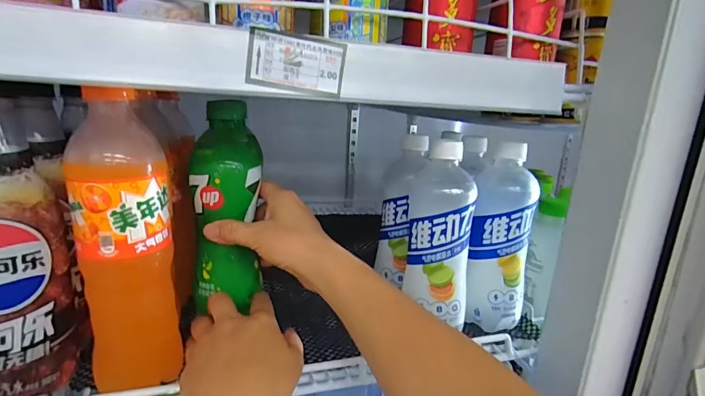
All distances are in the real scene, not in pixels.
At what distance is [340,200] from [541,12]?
1.882 feet

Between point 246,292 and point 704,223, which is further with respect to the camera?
point 246,292

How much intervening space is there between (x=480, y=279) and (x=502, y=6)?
0.264m

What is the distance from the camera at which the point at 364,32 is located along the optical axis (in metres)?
0.311

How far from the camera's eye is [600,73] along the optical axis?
0.319m

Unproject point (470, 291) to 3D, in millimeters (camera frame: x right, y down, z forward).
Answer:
(127, 101, 422)

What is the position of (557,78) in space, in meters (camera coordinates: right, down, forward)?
(0.173, -0.101, 0.330)

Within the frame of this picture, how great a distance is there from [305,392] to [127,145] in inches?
9.28

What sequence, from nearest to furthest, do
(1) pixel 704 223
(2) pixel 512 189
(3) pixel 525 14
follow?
(1) pixel 704 223 → (3) pixel 525 14 → (2) pixel 512 189

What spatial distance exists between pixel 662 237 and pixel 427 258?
0.625 ft

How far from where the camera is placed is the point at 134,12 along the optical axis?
0.255m

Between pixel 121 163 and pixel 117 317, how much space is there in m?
0.114

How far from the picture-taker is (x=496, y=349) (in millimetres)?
398

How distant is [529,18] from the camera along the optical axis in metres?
0.360

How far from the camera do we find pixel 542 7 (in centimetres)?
35.4

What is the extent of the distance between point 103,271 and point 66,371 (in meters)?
0.085

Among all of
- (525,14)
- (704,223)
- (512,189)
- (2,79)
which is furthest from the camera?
(512,189)

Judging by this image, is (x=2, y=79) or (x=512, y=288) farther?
(x=512, y=288)

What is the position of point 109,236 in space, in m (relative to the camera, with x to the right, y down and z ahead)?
(-0.161, 0.026, 0.261)

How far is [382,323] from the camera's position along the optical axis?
0.274 meters

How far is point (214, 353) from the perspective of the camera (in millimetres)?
279

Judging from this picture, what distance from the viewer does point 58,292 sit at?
0.911 ft

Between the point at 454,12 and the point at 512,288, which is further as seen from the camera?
the point at 512,288
